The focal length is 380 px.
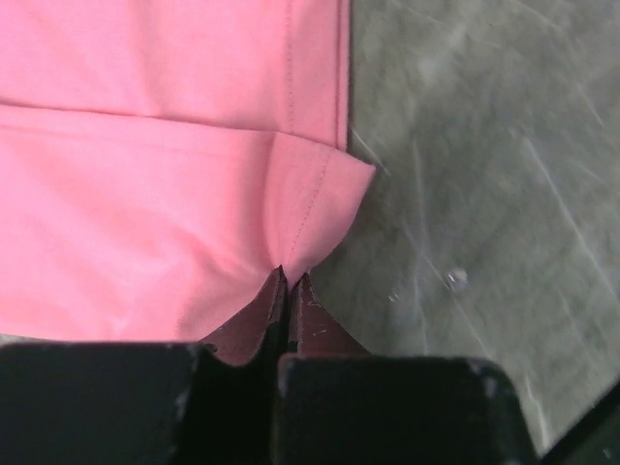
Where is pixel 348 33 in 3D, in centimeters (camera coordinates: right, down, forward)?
(1.5, -7.4, 13.8)

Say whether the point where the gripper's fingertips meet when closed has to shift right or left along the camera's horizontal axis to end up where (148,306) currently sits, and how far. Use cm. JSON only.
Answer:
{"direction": "left", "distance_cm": 6.0}

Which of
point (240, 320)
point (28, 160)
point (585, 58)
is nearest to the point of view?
point (240, 320)

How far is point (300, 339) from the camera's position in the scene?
0.082 m

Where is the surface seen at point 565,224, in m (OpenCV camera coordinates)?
(0.096, -0.004, 0.140)

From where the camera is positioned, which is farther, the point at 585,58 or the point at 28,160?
the point at 28,160

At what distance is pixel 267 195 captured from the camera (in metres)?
0.149

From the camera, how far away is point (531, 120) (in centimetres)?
13.7

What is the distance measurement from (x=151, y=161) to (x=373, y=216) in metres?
0.090

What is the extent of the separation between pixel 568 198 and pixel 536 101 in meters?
0.037

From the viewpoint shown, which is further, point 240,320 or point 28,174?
point 28,174

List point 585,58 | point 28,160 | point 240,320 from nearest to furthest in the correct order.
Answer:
point 240,320, point 585,58, point 28,160

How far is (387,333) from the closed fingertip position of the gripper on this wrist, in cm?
4.4

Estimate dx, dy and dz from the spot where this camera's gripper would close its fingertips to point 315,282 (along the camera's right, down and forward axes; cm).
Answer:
(0.9, 0.1, 0.4)

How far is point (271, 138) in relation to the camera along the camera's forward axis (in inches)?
5.73

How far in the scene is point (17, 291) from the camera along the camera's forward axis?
0.162 meters

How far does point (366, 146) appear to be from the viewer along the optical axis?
0.144 m

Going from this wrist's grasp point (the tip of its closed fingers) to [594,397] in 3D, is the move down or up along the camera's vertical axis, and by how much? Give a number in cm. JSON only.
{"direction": "down", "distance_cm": 4.6}

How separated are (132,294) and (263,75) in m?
0.103

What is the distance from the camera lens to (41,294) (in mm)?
162

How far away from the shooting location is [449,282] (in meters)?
0.147

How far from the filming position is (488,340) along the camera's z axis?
149mm

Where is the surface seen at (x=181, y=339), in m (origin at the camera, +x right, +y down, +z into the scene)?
(-0.052, 0.043, 0.156)

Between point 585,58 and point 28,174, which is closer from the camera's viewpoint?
point 585,58

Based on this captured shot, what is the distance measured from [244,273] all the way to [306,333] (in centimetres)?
7.0

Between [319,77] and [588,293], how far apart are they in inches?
5.13

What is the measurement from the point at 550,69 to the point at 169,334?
177 millimetres
